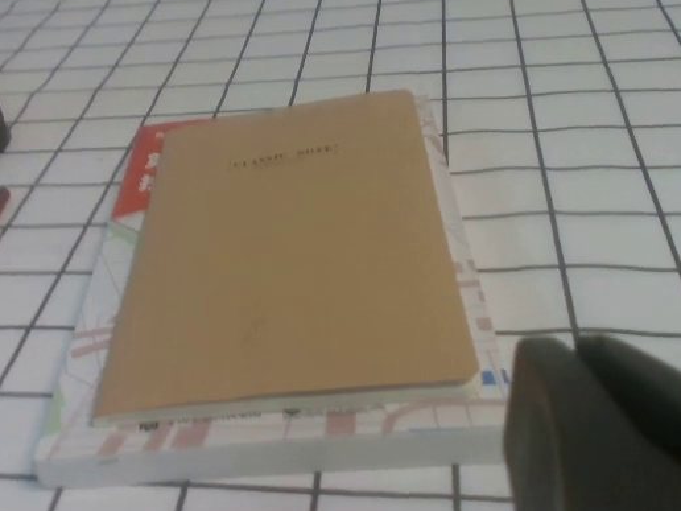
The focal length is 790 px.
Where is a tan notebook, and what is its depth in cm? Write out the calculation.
Pixel: (293, 281)
Endpoints: (131, 276), (446, 241)
Size in pixels = √((446 − 131)² + (276 − 241)²) = 317 px
Real size ≈ 14.2 cm
Distance = focal length × real size ÷ size in pixels = 790 × 14.2 ÷ 317 = 35.4 cm
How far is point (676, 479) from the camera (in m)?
0.08
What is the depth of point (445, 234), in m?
0.35
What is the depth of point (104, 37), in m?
0.67
